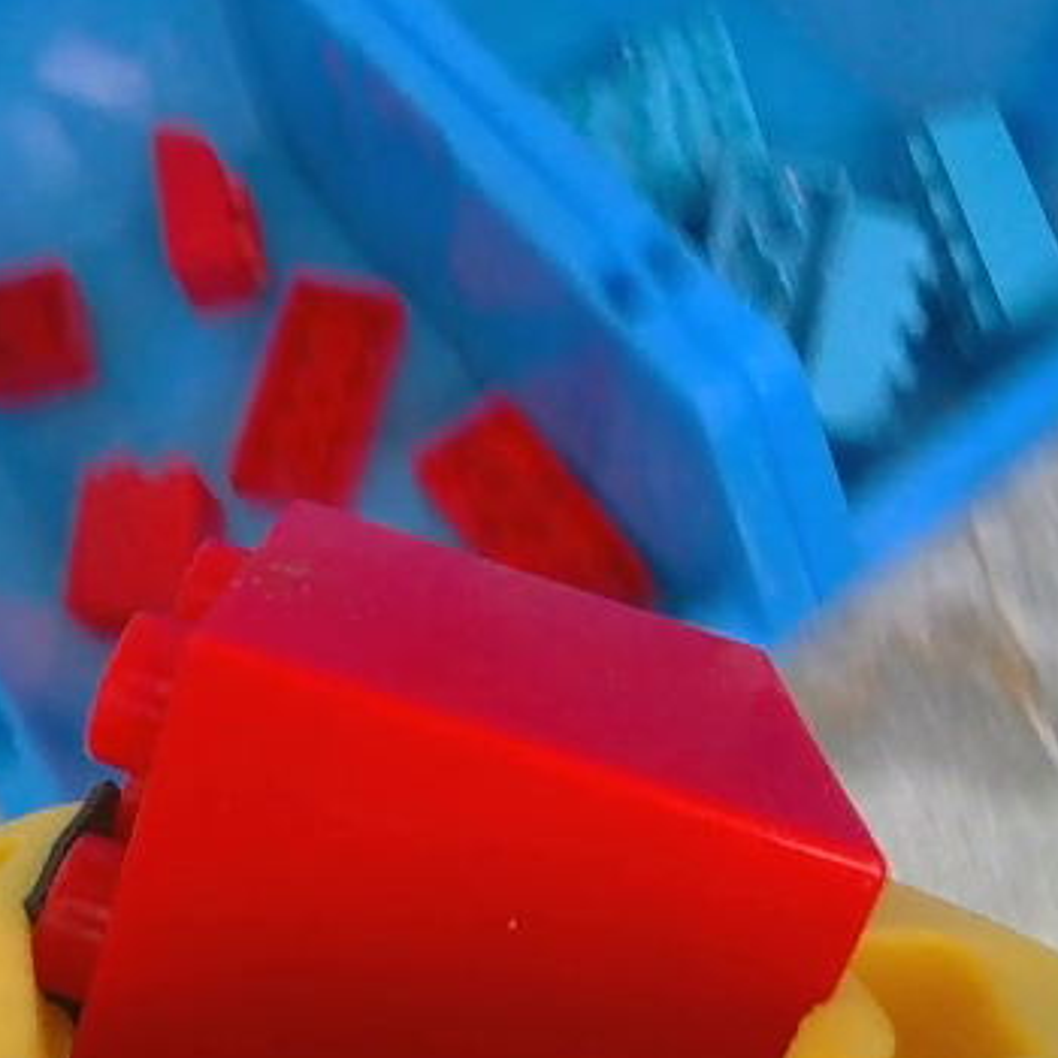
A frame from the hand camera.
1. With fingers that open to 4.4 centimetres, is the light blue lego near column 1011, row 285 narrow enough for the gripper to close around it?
Yep.
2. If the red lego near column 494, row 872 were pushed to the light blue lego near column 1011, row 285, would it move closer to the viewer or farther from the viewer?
Farther.
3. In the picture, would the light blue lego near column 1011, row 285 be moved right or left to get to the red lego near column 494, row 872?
Left.
